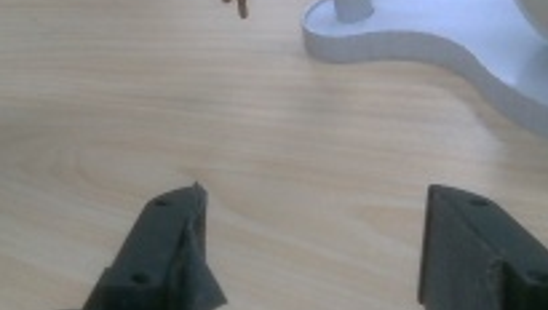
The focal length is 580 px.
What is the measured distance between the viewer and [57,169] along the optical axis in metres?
0.29

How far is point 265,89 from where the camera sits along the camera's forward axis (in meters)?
0.30

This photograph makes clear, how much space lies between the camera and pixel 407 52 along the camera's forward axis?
11.41 inches

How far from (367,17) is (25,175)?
194mm

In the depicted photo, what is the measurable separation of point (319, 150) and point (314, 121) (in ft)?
0.07

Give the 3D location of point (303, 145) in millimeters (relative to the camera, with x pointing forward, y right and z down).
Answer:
(258, 13, -4)

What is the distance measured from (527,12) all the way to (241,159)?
128mm

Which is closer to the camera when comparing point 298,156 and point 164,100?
point 298,156

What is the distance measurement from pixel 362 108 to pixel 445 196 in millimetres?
177

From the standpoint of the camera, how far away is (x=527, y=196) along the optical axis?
205 millimetres

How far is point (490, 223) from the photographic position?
8.7cm

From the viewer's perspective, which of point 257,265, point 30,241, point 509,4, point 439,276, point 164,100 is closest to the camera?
point 439,276

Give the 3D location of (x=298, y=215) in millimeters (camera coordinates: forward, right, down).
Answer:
(225, 9, 23)

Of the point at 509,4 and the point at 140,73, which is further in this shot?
the point at 140,73

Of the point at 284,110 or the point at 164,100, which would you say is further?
the point at 164,100

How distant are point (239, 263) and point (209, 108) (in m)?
0.11

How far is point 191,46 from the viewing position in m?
0.36

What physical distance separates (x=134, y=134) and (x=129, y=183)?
0.129 feet

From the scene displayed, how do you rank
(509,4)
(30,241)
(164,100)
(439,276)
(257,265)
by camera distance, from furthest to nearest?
(164,100)
(509,4)
(30,241)
(257,265)
(439,276)

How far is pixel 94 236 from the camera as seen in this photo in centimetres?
24.4

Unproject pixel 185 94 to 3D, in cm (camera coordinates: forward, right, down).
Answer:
(31.7, -4.8, -3.2)

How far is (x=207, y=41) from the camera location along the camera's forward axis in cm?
36.3

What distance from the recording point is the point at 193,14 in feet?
1.31
